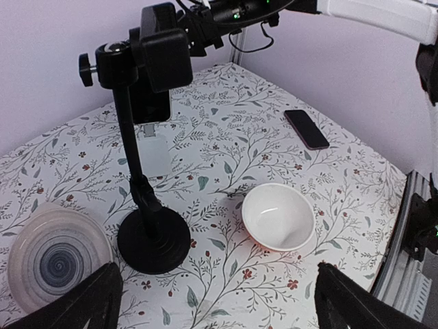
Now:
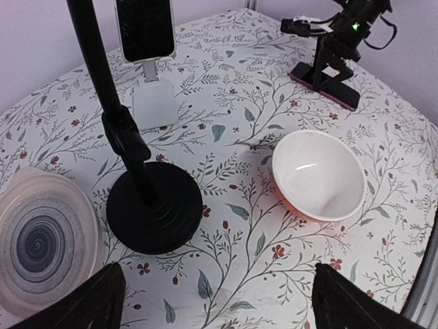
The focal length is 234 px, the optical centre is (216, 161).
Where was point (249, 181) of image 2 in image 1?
[226, 221]
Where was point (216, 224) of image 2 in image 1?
[201, 253]
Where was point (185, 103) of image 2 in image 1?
[176, 157]
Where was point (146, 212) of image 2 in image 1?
[149, 243]
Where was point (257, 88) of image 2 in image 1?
[236, 144]
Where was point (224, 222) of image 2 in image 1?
[207, 251]
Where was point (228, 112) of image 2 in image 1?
[211, 165]
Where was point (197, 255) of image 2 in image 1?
[186, 275]
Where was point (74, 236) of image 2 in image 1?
[91, 259]
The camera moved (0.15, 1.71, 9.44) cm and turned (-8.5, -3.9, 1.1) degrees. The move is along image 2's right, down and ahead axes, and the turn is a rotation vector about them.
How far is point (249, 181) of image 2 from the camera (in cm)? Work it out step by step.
Match in image 1: (226, 221)
Lens distortion: small
Corrected for the turn = (226, 221) rotated by (8.5, 3.9, -1.1) degrees = (242, 185)
Parallax in x = 242 - 249 = -7 px, too small to triangulate
Depth ≈ 28.8 cm
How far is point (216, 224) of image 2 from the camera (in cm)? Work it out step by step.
Match in image 1: (201, 253)
Lens distortion: too large to triangulate
Depth ≈ 25.5 cm
